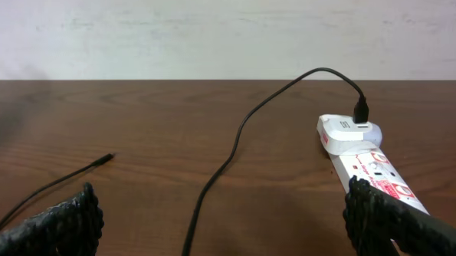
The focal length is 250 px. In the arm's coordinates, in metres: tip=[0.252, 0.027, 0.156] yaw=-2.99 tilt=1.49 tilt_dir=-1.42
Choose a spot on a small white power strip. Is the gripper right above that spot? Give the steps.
Small white power strip: pixel (350, 139)
Going straight down, the gripper lands: below the image
Offset right in the image ≈ 0.162 m
Offset up in the image ≈ 0.195 m
Image right, in the arm's axes = (cos(yaw), sin(yaw)) = (cos(-2.99), sin(-2.99)) = (-0.989, -0.151)
Image up, in the arm's axes = (-sin(yaw), cos(yaw)) = (0.151, -0.989)
Move = offset right × image right + offset up × image up = 0.162 × (-0.989, -0.151) + 0.195 × (0.151, -0.989) = (-0.131, -0.217) m
Target = tip + move = (0.252, 0.027) + (-0.131, -0.217) = (0.121, -0.190) m
Distance to move = √((-0.131)² + (-0.217)²) = 0.253 m
Lined up (within 0.02 m)? 0.253 ≥ 0.02, so no
